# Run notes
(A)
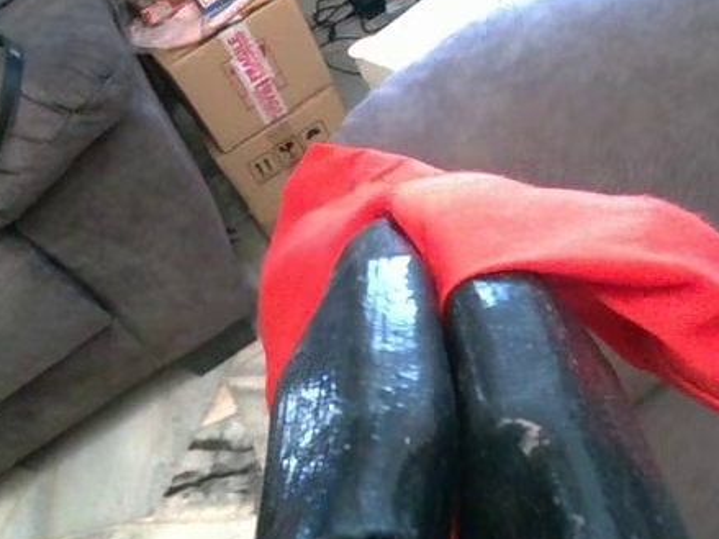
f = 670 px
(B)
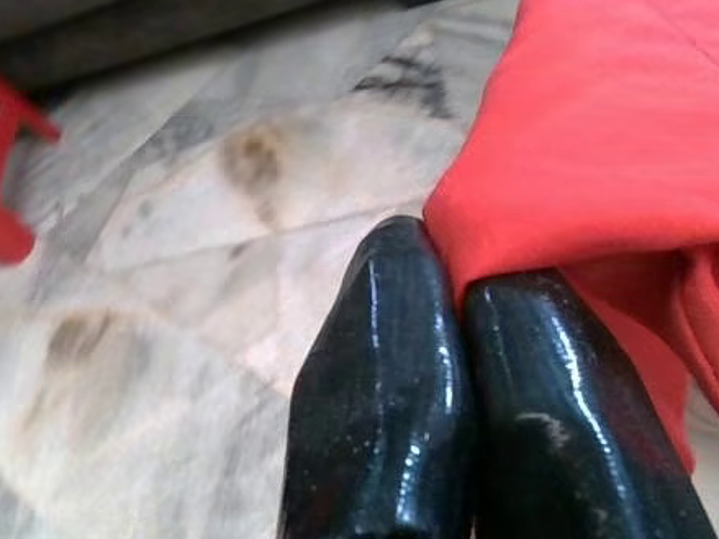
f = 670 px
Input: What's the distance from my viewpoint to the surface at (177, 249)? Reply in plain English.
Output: The estimated depth of the surface at (177, 249) from the camera is 104.6 centimeters.
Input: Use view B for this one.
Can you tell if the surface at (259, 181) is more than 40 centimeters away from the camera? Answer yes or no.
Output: yes
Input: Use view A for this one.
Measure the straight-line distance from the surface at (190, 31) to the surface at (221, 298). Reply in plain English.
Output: The surface at (221, 298) lies at a distance from the surface at (190, 31) of about 39.9 centimeters.
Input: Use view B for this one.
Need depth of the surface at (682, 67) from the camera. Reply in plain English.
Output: The surface at (682, 67) lies at roughly 11.2 centimeters from the camera.
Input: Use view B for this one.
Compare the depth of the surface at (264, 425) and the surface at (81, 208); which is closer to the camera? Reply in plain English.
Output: Of the surface at (264, 425) and the surface at (81, 208), nearest the camera position is the surface at (264, 425).
